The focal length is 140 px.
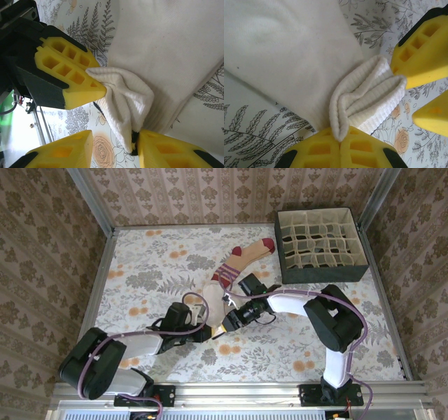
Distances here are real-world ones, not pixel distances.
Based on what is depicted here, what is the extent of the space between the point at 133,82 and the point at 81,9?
13.1 centimetres

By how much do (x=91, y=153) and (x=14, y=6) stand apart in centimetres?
13.6

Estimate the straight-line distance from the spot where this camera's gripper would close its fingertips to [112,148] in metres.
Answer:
0.06

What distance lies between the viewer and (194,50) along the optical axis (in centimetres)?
8.9

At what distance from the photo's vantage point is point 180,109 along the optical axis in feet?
0.31

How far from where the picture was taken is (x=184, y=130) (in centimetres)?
9.4

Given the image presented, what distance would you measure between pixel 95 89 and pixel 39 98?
0.161ft

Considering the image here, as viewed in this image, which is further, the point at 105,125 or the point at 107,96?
the point at 105,125

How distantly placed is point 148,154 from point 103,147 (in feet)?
0.32

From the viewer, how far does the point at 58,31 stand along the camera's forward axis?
0.388 ft

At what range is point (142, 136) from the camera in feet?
0.26

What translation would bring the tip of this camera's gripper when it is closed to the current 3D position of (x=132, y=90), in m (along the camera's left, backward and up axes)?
(-0.013, -0.011, 0.031)

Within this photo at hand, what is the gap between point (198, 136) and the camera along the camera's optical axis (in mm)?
88

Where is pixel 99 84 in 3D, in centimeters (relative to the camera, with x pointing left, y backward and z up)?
(1.2, -11.8, -0.1)

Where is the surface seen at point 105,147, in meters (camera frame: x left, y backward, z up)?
(0.008, -0.150, -0.069)

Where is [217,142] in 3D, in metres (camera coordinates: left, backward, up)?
(-0.063, -0.082, -0.036)

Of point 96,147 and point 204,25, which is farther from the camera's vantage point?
point 96,147

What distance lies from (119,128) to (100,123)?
0.205ft

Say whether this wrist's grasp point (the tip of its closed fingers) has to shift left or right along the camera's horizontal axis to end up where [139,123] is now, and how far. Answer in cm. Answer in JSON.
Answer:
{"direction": "right", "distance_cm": 1.7}

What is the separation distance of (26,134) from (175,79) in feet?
1.31

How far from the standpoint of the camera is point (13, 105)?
38.8 centimetres

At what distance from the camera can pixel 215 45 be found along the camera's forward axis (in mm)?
81

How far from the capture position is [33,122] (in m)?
0.31

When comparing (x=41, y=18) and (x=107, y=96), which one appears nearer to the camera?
(x=107, y=96)

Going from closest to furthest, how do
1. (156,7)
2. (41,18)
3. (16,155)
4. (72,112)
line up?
(156,7) → (72,112) → (41,18) → (16,155)

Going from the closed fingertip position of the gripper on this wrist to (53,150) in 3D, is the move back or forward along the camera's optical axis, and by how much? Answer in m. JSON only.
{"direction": "back", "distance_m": 0.025}

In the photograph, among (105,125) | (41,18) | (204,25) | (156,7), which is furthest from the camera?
(41,18)
